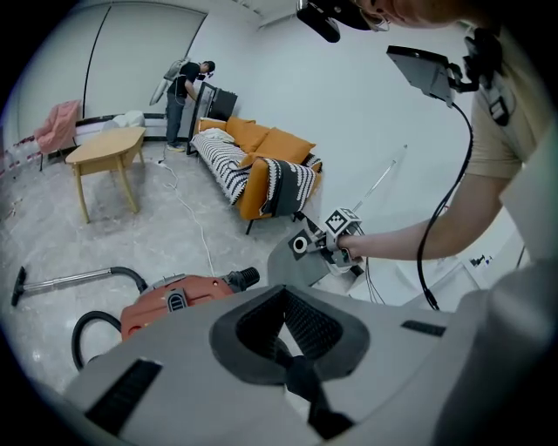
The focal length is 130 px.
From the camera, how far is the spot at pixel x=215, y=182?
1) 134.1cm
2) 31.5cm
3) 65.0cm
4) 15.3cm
1
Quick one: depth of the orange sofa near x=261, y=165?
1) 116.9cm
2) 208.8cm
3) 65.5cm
3
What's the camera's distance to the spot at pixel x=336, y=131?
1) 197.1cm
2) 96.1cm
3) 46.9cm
2
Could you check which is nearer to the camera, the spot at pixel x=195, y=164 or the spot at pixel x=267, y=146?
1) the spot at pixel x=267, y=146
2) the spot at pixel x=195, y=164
1
